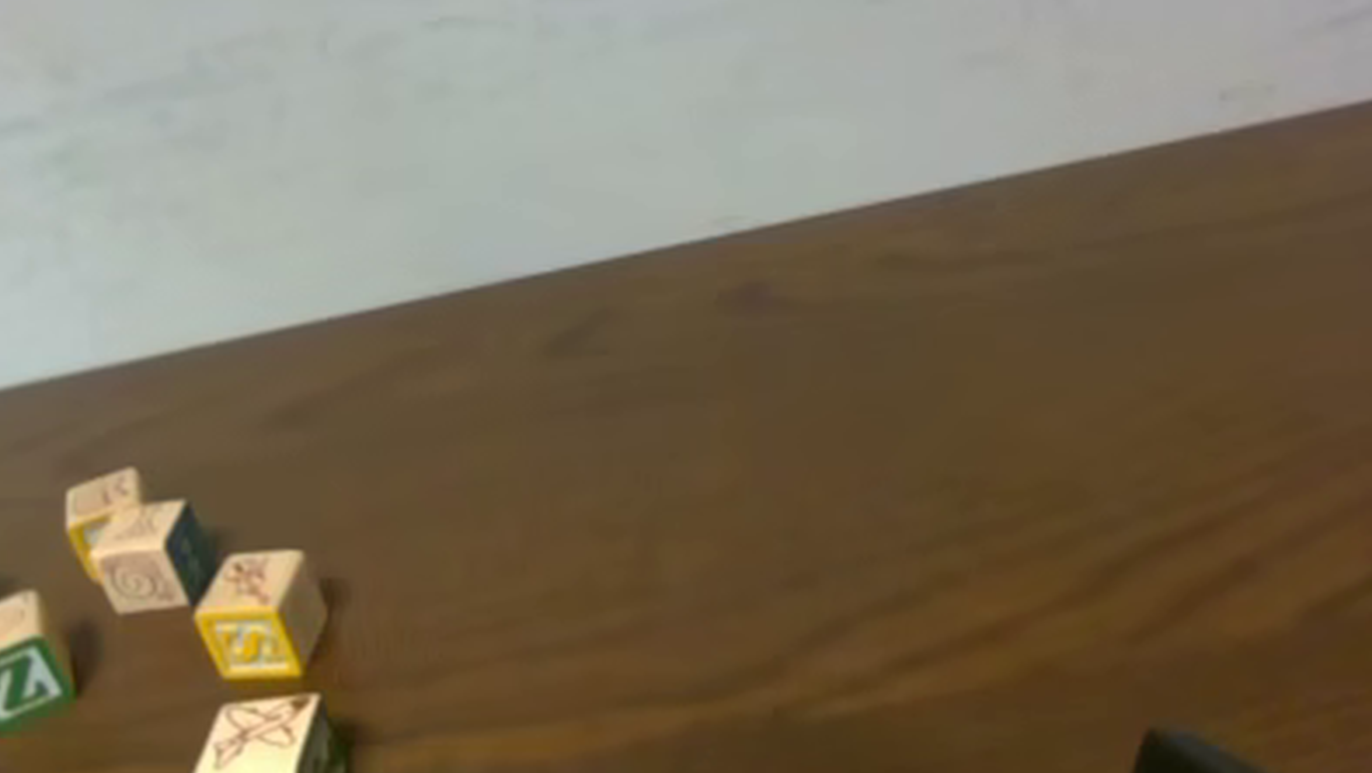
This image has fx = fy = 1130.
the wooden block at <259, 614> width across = 0.04 meters
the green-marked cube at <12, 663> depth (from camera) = 0.37 meters
